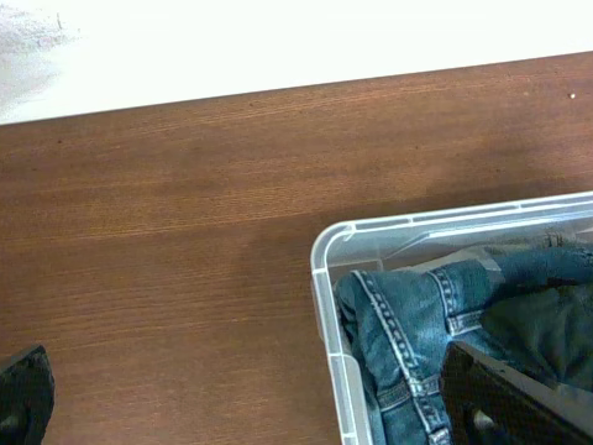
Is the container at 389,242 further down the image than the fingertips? no
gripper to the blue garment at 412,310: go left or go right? right
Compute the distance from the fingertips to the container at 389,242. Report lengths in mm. 265 millimetres
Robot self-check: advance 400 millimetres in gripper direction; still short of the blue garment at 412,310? no
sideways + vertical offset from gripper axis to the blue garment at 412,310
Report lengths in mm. 124 millimetres to the right, then 121 millimetres down
